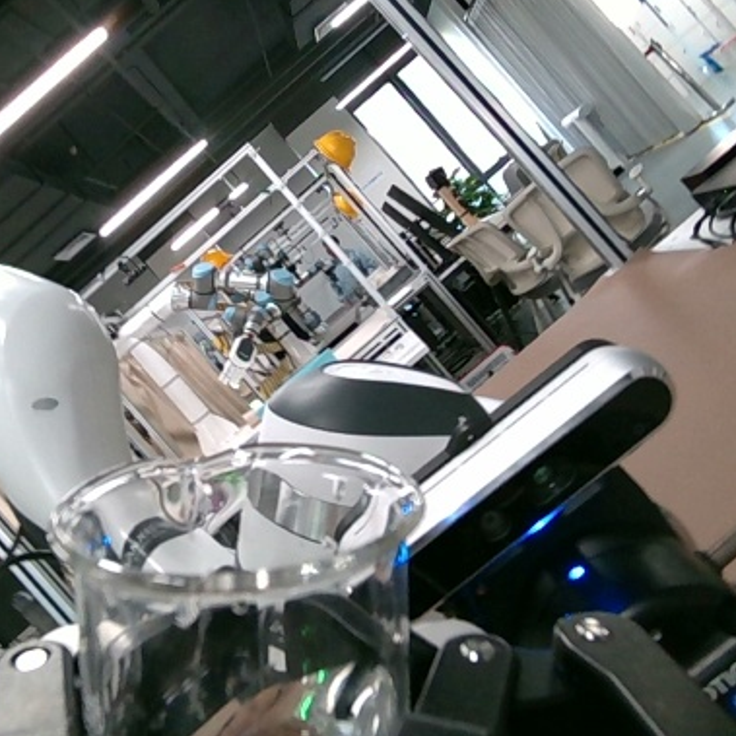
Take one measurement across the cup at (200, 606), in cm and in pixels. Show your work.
Physical size ~ 4.6 cm
Endpoints: (78, 606), (406, 606)
Size in pixels = 406 - 78 = 328 px
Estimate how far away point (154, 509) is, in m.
0.132
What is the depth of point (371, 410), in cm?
32.0
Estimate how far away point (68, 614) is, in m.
1.328
